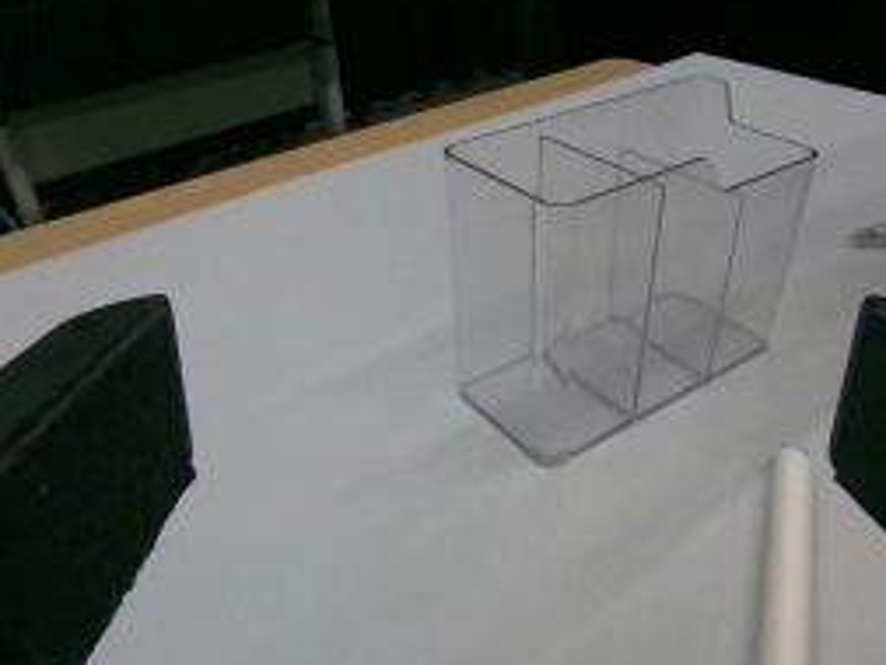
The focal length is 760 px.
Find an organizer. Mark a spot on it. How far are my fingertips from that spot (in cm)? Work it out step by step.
Where the fingertips would meet: pixel (526, 381), depth ~ 11.2 cm
Organizer: pixel (625, 201), depth ~ 22.6 cm
Forward = object depth - fingertip depth = 22.6 - 11.2 = 11.4 cm
Right of the fingertips ~ 4.0 cm
Down from the fingertips ~ -5.2 cm
Distance = sqrt(forward**2 + right**2 + down**2) = sqrt(11.4**2 + 4.0**2 + (-5.2)**2) = 13.2 cm
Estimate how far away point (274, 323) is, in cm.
36.0
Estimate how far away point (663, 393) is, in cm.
29.4
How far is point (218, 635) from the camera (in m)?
0.225
